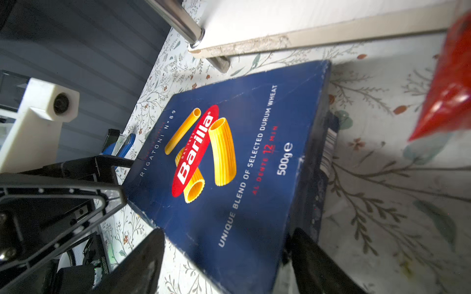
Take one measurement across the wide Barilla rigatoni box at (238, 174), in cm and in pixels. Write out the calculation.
True span ≈ 14.8 cm
Edges: (175, 245), (329, 73)
Span in the image = sqrt((329 - 175)^2 + (245 - 73)^2) = 231 px
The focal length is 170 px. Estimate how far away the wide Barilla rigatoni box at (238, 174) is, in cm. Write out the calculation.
Distance = focal length * true span / span in the image = 170 * 14.8 / 231 = 10.9 cm
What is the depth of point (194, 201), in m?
0.120
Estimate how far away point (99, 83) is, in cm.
50.3
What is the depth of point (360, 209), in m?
0.127
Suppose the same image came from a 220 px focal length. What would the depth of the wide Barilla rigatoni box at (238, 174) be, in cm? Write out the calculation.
Distance = focal length * true span / span in the image = 220 * 14.8 / 231 = 14.1 cm
